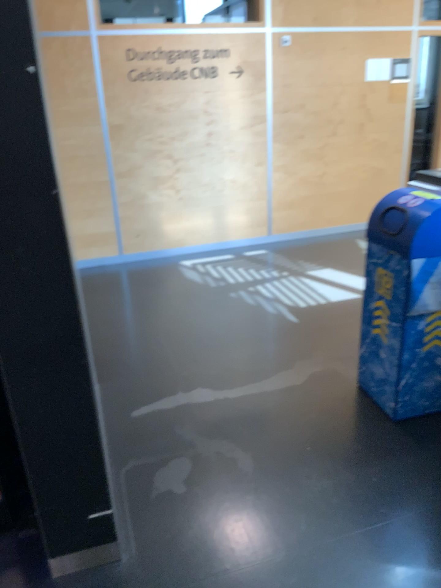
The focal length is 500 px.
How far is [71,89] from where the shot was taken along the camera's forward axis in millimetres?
4363

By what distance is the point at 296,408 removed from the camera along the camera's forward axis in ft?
8.53

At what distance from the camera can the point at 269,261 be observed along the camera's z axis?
16.3 feet

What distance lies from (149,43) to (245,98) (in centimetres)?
105

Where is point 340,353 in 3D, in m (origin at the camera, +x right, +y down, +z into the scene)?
(0.76, 0.42, 3.11)

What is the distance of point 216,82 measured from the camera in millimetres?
4730

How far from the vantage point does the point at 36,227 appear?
133 cm

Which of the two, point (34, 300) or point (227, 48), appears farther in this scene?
point (227, 48)

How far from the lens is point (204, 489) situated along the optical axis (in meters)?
2.10

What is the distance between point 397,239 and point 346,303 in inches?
66.3

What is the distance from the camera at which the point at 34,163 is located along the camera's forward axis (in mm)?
1270

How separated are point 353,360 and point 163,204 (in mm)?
2717

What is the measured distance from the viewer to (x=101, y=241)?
4.96 meters

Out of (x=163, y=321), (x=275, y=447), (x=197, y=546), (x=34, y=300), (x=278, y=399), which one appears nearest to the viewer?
(x=34, y=300)

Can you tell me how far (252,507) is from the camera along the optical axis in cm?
200

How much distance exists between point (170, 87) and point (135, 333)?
246 cm

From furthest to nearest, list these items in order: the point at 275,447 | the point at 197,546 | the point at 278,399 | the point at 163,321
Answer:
the point at 163,321 → the point at 278,399 → the point at 275,447 → the point at 197,546

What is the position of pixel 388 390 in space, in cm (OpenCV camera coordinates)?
(83, 51, 244)

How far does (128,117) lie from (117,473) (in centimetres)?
343

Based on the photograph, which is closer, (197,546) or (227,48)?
(197,546)

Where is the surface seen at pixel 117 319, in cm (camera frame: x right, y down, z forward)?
(-77, 24, 375)

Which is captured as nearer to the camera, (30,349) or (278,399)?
(30,349)

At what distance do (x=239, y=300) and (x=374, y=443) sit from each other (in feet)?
5.99
